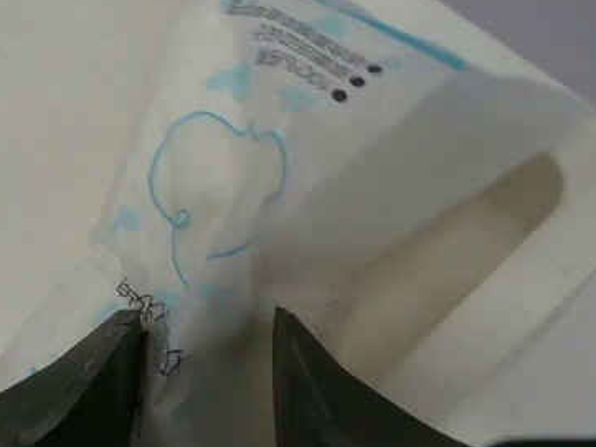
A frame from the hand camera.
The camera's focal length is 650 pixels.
How much farther off is pixel column 471, row 424 than pixel column 553, row 164? In m, please. Answer: 0.227
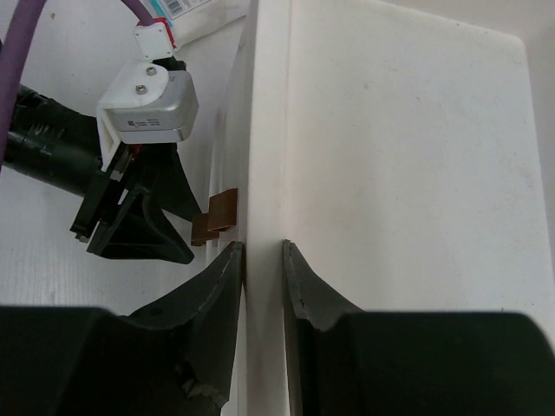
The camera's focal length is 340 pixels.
How much farther off is pixel column 447, row 35 than pixel column 330, row 272? In m, please. Answer: 0.037
